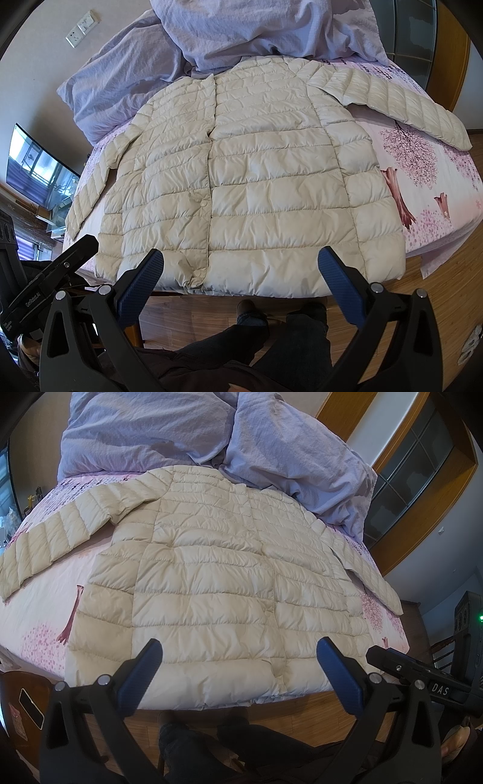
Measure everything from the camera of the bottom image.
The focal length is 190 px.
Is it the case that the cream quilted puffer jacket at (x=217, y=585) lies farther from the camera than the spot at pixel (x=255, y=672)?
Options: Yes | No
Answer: Yes
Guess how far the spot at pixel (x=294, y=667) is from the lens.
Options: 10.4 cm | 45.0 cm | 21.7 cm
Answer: 21.7 cm
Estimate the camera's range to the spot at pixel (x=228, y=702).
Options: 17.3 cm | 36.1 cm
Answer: 17.3 cm
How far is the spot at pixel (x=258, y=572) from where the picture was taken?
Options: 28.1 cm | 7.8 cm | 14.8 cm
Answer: 28.1 cm
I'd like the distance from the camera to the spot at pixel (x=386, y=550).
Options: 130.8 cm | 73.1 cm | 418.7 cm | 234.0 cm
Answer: 130.8 cm
